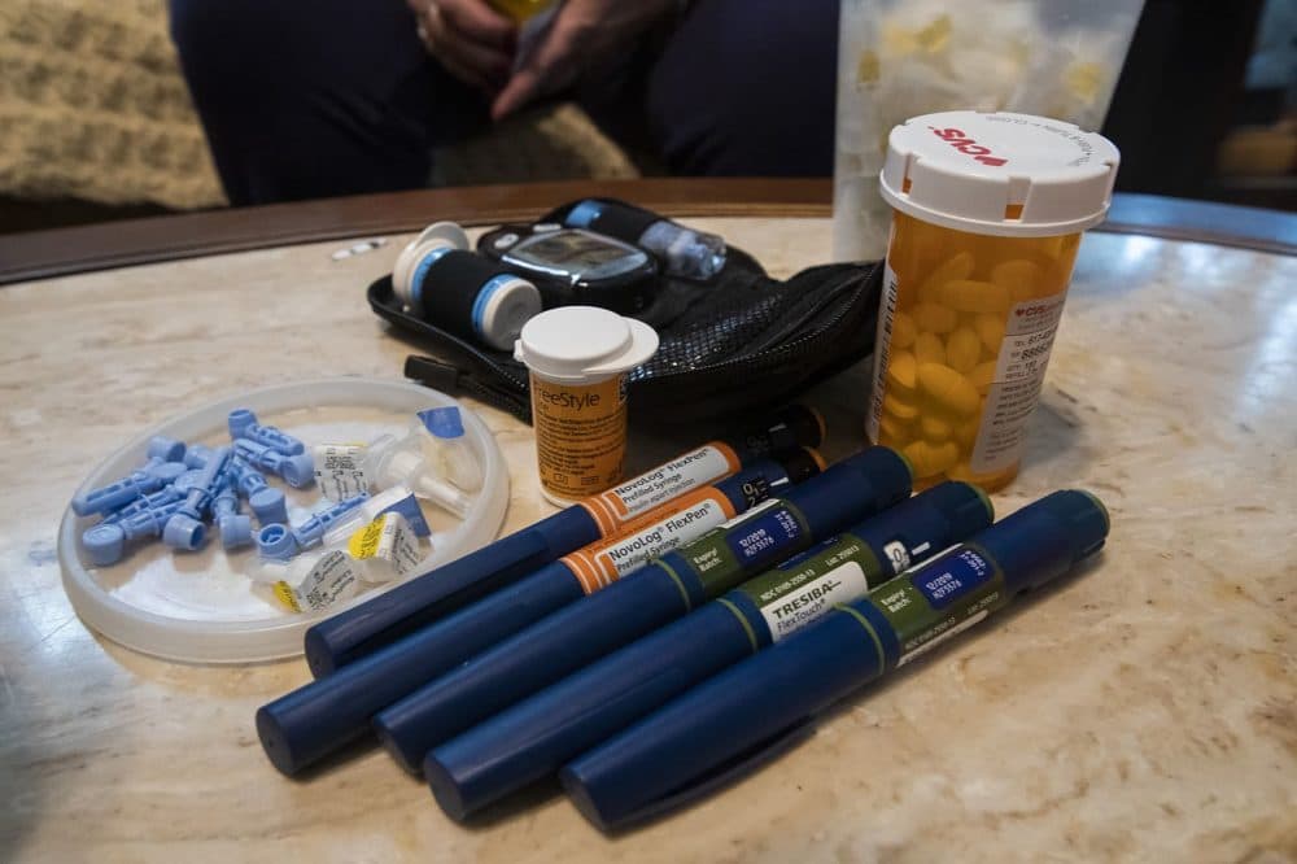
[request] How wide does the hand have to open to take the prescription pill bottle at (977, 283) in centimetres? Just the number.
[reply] 5.1
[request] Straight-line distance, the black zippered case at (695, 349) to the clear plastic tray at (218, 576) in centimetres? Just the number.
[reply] 16.0
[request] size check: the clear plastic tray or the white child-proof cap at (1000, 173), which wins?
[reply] clear plastic tray
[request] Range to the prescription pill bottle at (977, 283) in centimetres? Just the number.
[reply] 37.3
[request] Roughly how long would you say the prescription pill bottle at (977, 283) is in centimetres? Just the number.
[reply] 10.7
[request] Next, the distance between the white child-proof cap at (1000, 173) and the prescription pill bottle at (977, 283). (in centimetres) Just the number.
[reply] 3.4
